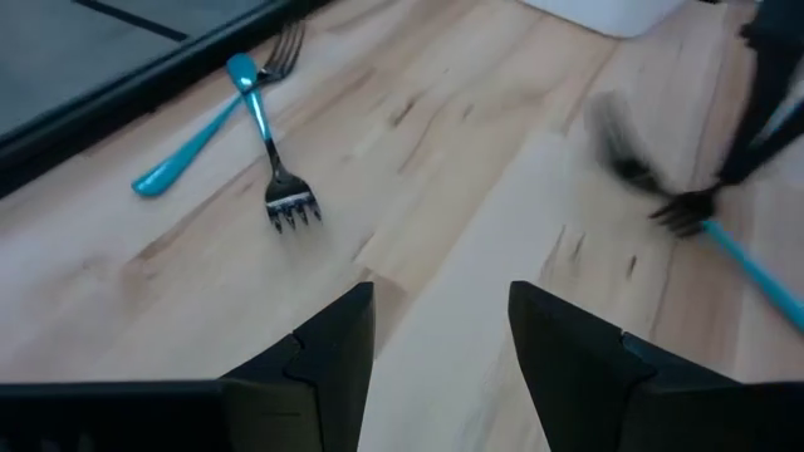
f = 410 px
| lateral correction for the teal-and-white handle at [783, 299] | Right |
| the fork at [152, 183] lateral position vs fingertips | Left: 15 centimeters |
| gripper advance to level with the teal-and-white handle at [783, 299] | 7 centimeters |
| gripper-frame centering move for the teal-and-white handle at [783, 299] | Right: 17 centimeters / down: 4 centimeters |
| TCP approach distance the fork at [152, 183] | 13 centimeters |
